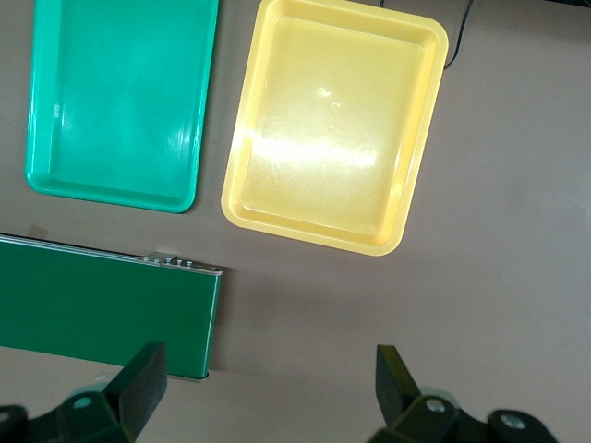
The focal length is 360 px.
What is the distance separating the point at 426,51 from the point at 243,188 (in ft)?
1.072

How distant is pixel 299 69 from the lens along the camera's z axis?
51.7 centimetres

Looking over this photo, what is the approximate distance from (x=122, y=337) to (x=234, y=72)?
40.7 cm

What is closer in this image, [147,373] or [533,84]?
[147,373]

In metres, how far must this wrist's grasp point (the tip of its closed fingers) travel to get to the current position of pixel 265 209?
0.384

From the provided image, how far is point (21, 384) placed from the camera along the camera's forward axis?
0.576 m

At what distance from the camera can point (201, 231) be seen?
0.544 metres

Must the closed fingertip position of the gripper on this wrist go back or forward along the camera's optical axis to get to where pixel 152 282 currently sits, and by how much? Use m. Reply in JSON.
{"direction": "forward", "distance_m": 0.317}

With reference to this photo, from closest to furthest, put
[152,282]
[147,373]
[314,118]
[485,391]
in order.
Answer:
[147,373] < [152,282] < [314,118] < [485,391]

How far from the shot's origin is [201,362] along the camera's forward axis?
1.629 feet

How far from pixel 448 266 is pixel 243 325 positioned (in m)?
0.328

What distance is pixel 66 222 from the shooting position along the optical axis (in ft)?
1.797

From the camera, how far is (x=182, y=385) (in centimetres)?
57.1

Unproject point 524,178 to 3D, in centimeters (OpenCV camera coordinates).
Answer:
(33.5, -6.6, 52.6)

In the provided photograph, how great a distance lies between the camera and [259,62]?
0.497m

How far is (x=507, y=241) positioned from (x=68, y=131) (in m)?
0.682

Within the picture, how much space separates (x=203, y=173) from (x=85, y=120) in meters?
0.195

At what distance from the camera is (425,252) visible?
0.540 meters

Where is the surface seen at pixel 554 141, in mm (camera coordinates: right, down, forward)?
(377, -120, 519)

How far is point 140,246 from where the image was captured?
549 millimetres

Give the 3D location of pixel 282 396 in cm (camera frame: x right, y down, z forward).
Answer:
(-2.5, 27.7, 56.9)

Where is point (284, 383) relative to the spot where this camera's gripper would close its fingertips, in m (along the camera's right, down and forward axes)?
(-0.010, 0.196, 0.403)

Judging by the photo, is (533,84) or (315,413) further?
(315,413)

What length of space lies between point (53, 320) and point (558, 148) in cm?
76.1

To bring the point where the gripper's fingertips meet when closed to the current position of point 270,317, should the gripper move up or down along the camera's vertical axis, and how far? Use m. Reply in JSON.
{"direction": "down", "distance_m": 0.088}

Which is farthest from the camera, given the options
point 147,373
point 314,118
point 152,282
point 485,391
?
point 485,391

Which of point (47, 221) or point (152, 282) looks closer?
point (152, 282)
